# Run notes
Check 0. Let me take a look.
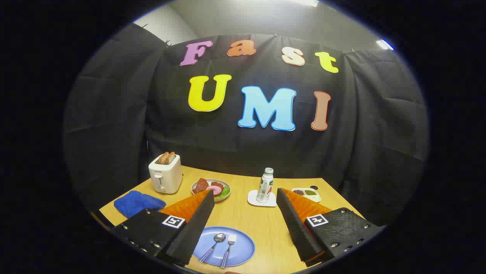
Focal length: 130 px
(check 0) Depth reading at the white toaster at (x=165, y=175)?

472 mm

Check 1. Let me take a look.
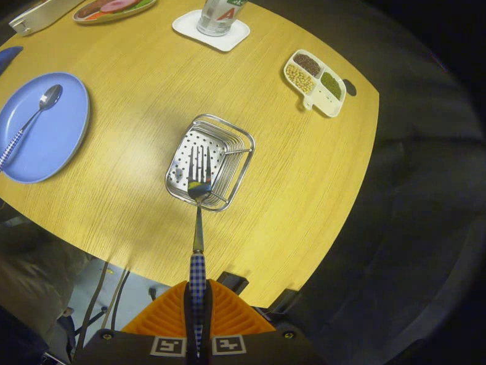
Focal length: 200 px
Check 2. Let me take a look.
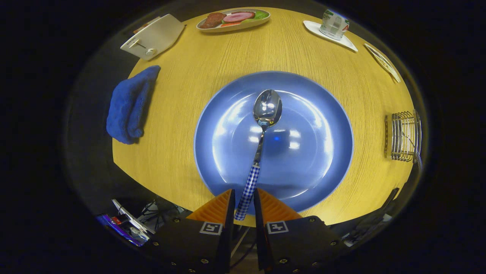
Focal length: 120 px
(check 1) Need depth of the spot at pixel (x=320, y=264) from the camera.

426 mm

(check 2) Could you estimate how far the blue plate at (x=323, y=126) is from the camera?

150 mm

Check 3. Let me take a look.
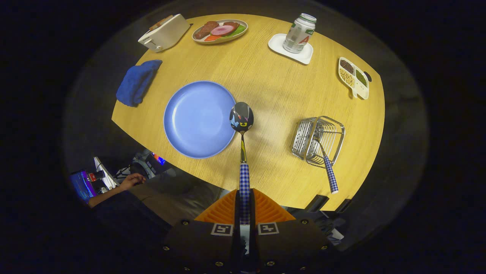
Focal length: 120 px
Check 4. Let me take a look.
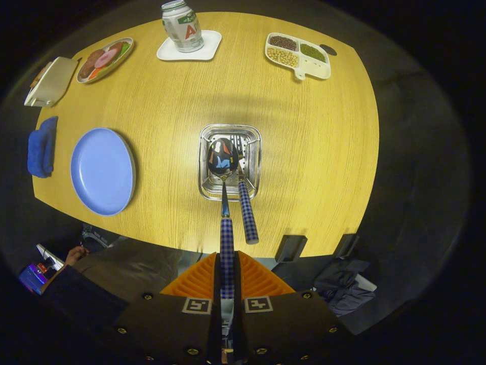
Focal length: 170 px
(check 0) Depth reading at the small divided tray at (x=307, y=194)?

551 mm

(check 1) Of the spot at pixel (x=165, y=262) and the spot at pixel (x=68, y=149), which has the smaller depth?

The spot at pixel (x=68, y=149)

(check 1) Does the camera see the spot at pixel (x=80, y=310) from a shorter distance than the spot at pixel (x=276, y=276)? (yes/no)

No

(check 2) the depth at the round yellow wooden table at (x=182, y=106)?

198 mm

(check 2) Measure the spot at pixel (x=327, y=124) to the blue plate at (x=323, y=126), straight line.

7 mm

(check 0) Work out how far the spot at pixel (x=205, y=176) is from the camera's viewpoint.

764 mm

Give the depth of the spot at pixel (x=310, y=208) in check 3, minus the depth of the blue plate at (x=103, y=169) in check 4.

42 mm

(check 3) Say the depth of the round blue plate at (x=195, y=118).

307 mm

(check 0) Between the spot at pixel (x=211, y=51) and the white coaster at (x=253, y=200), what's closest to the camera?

The white coaster at (x=253, y=200)

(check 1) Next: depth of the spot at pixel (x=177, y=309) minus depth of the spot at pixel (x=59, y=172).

-130 mm

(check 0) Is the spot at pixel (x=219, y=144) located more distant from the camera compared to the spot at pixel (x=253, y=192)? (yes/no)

Yes

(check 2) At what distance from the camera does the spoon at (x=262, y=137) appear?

163 mm

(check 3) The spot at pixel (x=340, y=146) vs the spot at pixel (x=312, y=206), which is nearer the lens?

The spot at pixel (x=340, y=146)

